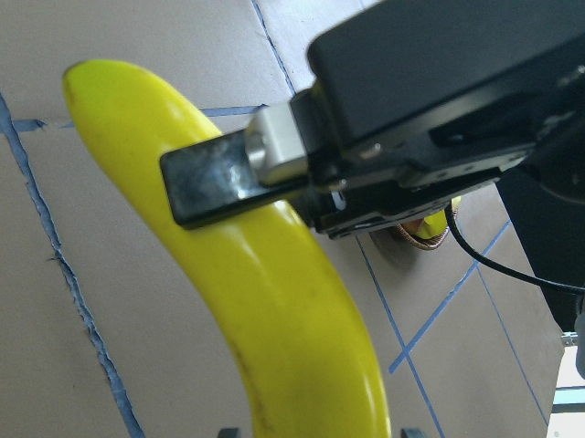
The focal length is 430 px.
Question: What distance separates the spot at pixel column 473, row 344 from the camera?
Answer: approx. 79.5 cm

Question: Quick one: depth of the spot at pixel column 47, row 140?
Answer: approx. 34.7 cm

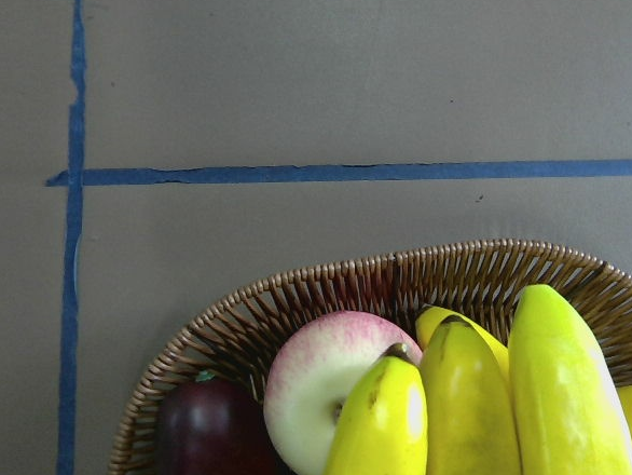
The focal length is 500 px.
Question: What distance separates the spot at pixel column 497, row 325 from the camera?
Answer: approx. 28.3 cm

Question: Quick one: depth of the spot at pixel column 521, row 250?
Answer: approx. 25.1 cm

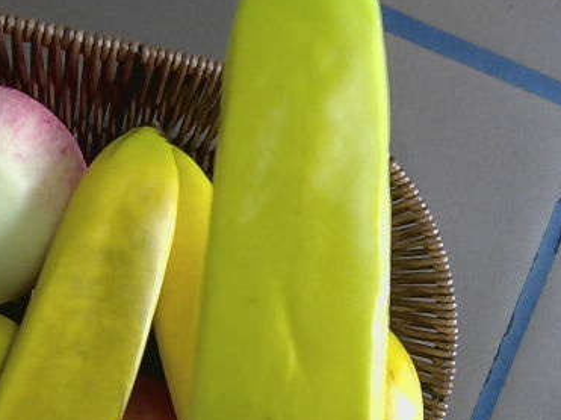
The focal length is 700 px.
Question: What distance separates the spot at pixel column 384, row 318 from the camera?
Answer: approx. 11.1 cm

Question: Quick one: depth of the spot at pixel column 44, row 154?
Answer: approx. 22.2 cm

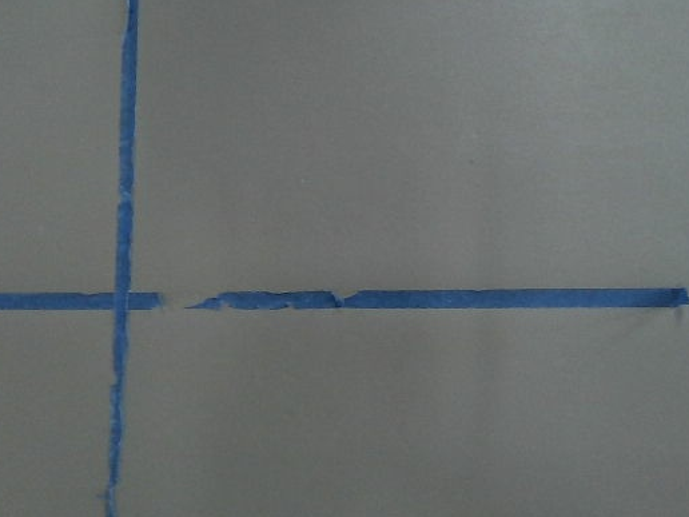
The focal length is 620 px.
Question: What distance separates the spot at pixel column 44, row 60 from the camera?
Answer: approx. 38.5 cm

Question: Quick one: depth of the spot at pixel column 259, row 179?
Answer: approx. 35.6 cm

